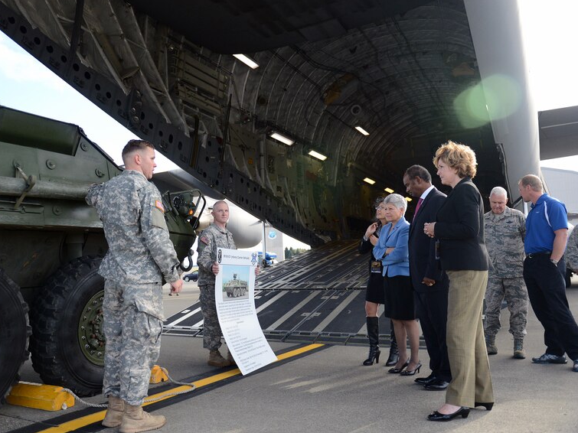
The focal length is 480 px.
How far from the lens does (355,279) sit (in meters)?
9.22

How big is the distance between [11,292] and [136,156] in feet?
4.12

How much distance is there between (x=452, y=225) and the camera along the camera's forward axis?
3.21 metres

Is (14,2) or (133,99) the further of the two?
(133,99)

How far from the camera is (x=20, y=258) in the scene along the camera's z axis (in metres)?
3.80

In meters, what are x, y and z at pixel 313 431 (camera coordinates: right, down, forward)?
(0.15, 1.31, 2.89)

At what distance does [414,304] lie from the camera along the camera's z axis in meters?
4.49

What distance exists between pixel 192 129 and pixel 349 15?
14.2ft

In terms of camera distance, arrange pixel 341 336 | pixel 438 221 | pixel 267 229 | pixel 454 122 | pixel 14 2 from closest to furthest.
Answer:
pixel 438 221, pixel 341 336, pixel 14 2, pixel 454 122, pixel 267 229

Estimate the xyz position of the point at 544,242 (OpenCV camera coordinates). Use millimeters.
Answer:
(2518, 253, 4729)

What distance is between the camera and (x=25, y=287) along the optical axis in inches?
156

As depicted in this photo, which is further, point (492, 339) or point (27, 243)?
point (492, 339)

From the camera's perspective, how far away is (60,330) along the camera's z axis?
3.63m

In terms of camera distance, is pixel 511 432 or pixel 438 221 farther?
pixel 438 221

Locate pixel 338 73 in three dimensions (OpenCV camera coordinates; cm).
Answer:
(158, -455, 1519)

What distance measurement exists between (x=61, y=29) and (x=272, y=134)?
711cm

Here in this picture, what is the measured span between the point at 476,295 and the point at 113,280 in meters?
2.40

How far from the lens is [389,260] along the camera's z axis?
460 cm

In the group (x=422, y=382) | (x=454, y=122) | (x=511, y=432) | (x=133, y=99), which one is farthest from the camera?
(x=454, y=122)

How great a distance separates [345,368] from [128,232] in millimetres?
2682

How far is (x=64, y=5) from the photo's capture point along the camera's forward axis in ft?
28.0

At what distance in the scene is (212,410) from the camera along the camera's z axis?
339cm

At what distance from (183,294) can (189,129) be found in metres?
9.68
